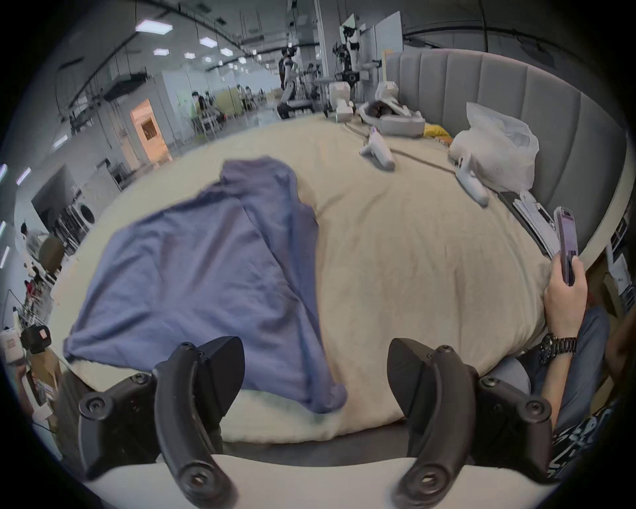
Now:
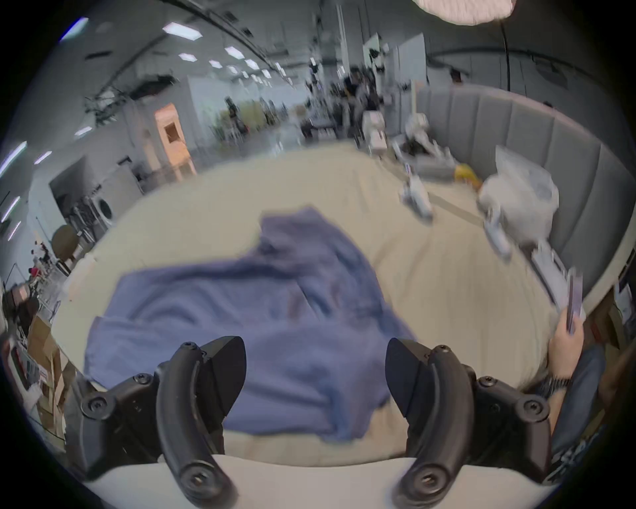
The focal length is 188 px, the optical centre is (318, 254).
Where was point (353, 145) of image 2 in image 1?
[321, 115]
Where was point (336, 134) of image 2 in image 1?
[313, 113]
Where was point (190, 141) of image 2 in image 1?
[168, 135]
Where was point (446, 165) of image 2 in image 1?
[412, 120]
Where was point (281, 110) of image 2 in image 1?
[258, 95]
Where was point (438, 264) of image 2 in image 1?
[397, 209]
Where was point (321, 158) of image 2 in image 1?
[287, 130]
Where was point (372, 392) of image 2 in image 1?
[309, 348]
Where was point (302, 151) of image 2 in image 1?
[271, 124]
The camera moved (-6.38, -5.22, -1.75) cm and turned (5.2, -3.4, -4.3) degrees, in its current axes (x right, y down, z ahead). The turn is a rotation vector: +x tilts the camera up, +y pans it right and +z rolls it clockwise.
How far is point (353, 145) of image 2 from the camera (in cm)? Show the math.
In image 1: (321, 115)
Lens distortion: too large to triangulate
Estimated depth ≈ 84.7 cm
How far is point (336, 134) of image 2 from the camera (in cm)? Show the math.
In image 1: (313, 113)
Lens distortion: too large to triangulate
Estimated depth ≈ 305.8 cm
